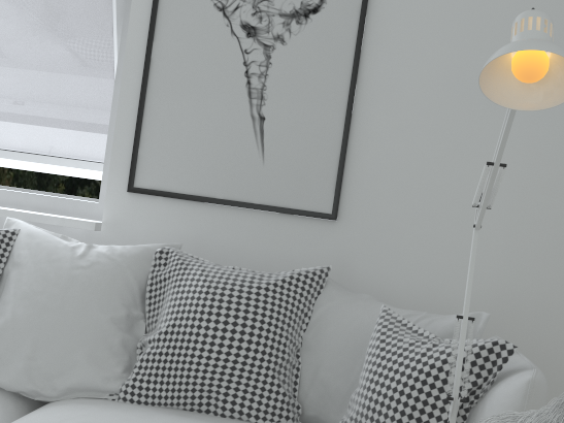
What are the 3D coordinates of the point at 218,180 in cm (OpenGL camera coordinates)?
(-22, 11, -308)

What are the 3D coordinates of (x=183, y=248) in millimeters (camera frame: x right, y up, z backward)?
(-337, -125, -3096)

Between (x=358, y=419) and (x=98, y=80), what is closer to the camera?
(x=358, y=419)

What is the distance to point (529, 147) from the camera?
2.99 metres

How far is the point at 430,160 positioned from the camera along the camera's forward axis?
9.90ft

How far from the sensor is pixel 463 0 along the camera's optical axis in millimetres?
3019

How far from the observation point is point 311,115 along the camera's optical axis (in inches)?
120

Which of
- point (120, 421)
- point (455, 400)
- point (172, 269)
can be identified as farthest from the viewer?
point (172, 269)

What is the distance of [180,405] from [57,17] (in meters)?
1.67

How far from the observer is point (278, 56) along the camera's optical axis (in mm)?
3068

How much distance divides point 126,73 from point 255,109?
18.4 inches

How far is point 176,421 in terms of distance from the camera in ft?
7.59

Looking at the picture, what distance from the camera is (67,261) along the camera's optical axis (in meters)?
2.68

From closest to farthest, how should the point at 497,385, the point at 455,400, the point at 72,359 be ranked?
the point at 455,400, the point at 497,385, the point at 72,359

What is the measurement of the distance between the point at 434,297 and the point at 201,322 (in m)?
0.87

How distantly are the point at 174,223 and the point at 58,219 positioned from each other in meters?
0.40

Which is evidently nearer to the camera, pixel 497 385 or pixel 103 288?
pixel 497 385

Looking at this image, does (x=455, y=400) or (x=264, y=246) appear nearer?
(x=455, y=400)

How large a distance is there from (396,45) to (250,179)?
2.11 feet

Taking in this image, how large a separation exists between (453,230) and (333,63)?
671mm

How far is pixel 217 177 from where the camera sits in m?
3.08

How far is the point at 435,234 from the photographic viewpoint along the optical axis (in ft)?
9.88

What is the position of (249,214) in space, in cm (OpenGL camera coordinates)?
(-11, -1, -308)
